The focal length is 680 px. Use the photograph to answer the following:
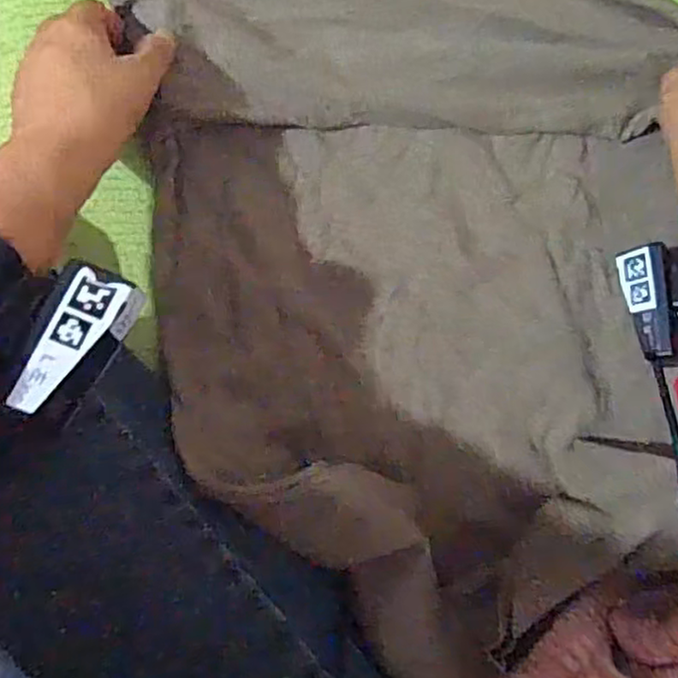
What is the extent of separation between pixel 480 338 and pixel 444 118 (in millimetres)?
146

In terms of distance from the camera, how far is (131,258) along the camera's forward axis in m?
0.41

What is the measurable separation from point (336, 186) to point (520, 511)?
0.787 feet

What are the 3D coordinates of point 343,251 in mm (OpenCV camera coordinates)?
(3, -58, 430)

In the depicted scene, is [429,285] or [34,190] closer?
[34,190]

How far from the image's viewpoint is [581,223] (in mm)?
456

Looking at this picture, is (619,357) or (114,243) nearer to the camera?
(114,243)

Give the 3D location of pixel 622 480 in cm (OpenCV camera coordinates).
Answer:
(18.2, 8.8, 45.4)

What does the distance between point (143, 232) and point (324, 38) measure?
16.3 centimetres

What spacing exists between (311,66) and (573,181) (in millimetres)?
194

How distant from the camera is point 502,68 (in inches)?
16.74

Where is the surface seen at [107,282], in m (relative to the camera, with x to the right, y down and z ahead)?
(-0.098, -0.026, 0.287)

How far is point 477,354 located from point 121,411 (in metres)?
0.23

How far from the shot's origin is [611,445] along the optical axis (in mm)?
462

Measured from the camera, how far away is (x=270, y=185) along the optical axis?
1.373ft

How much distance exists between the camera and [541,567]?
0.45 m

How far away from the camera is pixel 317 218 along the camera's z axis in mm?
427

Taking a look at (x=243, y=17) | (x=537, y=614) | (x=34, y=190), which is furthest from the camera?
(x=537, y=614)

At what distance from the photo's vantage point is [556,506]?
45.6cm

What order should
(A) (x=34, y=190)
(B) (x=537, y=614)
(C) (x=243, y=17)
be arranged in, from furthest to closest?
(B) (x=537, y=614)
(C) (x=243, y=17)
(A) (x=34, y=190)

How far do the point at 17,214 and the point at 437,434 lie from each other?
0.29 metres

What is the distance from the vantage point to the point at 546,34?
1.395 feet

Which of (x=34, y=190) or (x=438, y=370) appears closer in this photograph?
(x=34, y=190)
